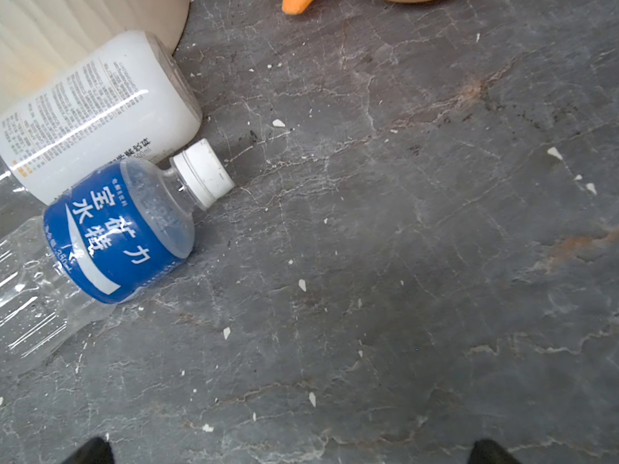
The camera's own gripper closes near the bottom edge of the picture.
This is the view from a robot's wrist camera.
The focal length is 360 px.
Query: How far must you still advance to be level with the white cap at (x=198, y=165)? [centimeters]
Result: 12.8
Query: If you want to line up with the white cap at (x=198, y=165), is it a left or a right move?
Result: left
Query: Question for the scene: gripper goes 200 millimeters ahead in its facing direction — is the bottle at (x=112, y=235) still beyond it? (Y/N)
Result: N
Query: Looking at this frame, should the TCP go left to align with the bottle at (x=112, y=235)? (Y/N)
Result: Y
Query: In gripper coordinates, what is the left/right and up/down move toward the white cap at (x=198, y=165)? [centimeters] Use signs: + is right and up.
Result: -4.7, 3.8
